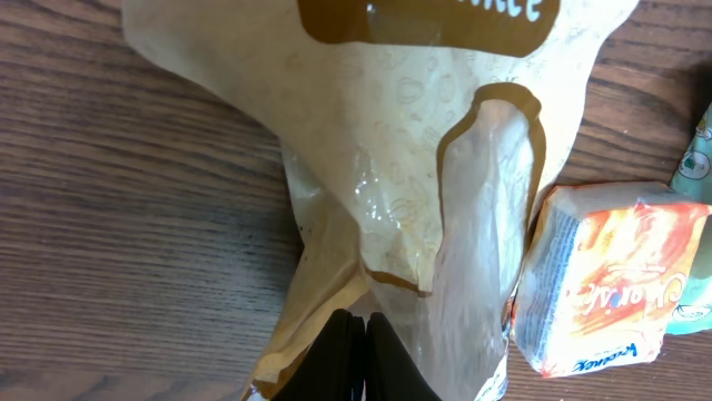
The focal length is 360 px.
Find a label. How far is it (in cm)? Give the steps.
Location: (503, 27)
Endpoints: (305, 28), (551, 28)
Size in pixels = 551 - 305 = 246 px
Actual size ≈ 7.9 cm
Depth = focal length * actual size / size in pixels = 360 * 7.9 / 246 = 11.6 cm
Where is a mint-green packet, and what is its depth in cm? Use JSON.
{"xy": [691, 321], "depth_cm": 14.7}
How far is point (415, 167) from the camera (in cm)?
12.6
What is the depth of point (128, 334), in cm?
15.2
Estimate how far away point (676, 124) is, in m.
0.135
